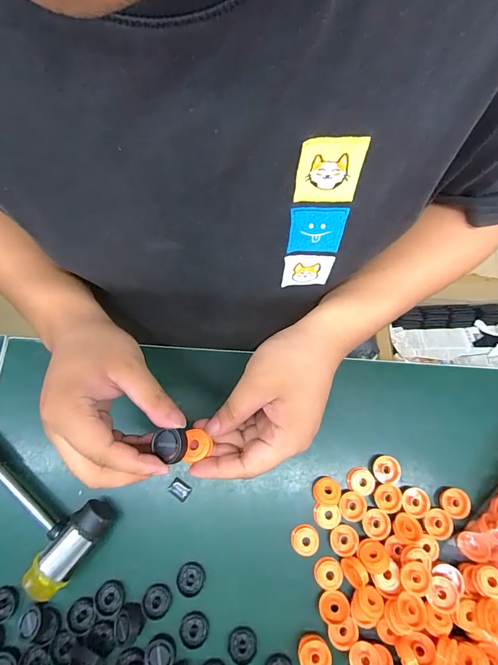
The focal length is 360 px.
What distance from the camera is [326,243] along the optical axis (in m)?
0.241

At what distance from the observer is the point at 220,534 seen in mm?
340

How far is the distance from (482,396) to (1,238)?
0.487 meters

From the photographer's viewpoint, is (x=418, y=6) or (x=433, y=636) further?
(x=433, y=636)

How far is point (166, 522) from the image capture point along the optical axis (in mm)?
340

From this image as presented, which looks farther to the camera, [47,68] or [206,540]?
[206,540]

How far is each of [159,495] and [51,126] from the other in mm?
309

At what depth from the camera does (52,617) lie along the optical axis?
1.028 ft

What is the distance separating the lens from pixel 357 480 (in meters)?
0.345

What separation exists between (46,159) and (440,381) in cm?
39.7

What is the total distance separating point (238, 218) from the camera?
9.03 inches

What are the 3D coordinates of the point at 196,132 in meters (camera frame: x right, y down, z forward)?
(-0.027, -0.103, 0.183)

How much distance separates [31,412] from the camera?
379 millimetres

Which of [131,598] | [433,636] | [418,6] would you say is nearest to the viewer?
[418,6]

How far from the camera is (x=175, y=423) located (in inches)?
9.49

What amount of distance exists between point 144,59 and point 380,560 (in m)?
0.386

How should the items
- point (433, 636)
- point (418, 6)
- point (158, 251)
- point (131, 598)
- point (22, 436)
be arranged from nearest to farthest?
point (418, 6) → point (158, 251) → point (433, 636) → point (131, 598) → point (22, 436)

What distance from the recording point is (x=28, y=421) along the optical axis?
374 millimetres

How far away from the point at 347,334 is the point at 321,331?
0.020 m

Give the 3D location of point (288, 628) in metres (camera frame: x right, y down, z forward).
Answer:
(0.035, 0.263, 0.318)

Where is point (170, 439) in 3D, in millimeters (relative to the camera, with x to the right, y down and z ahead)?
(-53, 73, 243)

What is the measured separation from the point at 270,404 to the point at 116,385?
0.108 metres

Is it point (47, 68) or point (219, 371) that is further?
point (219, 371)
